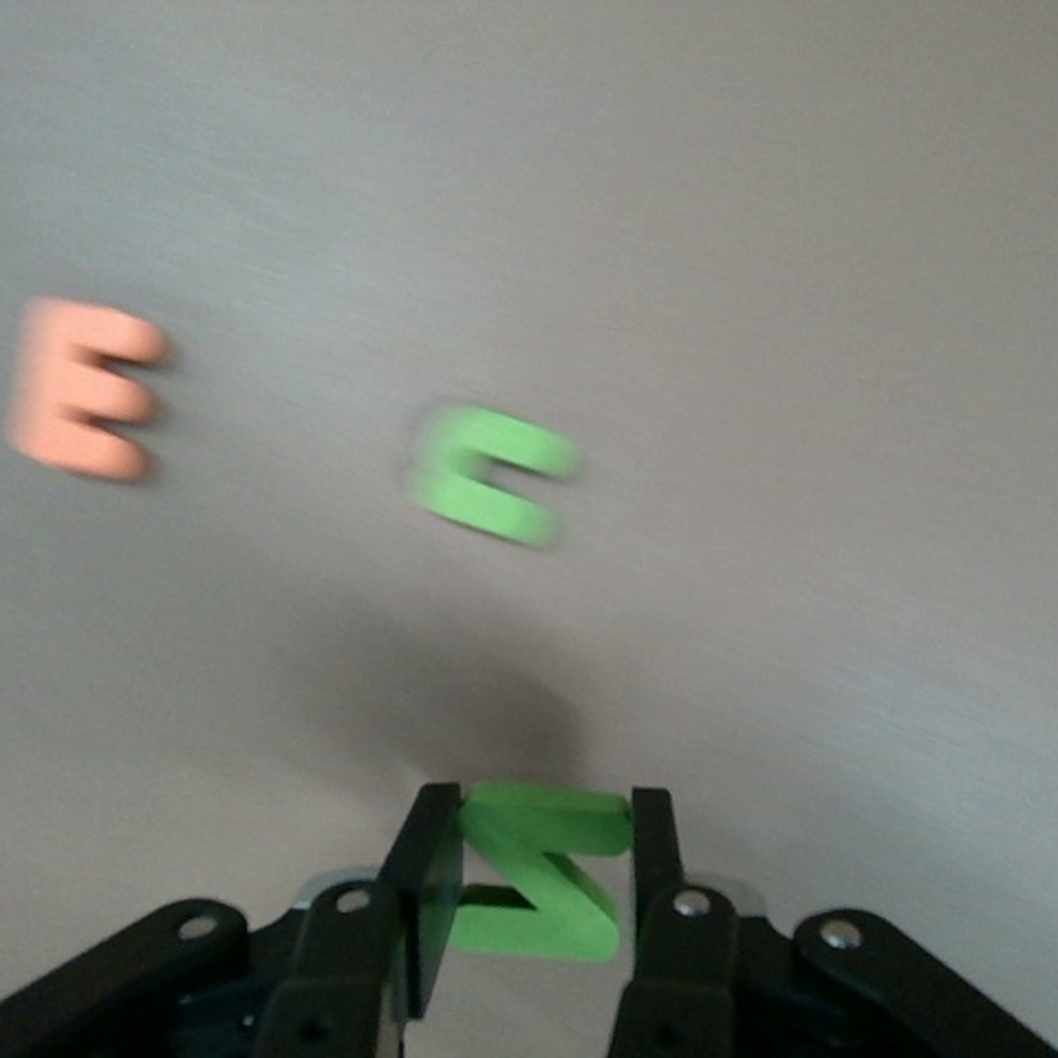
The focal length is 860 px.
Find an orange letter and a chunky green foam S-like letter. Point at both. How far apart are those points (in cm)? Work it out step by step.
Orange letter: pixel (69, 391), depth ≈ 16.2 cm
Chunky green foam S-like letter: pixel (554, 913), depth ≈ 15.2 cm
Offset across the image ≈ 13.3 cm
Depth offset = 16.2 - 15.2 = 1.0 cm
Straight-line distance = √(offset across the image² + depth offset²) = √(13.3² + 1.0²) = 13.3 cm
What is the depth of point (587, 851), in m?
0.15
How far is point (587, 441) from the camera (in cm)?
17.6
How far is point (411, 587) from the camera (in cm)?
17.4
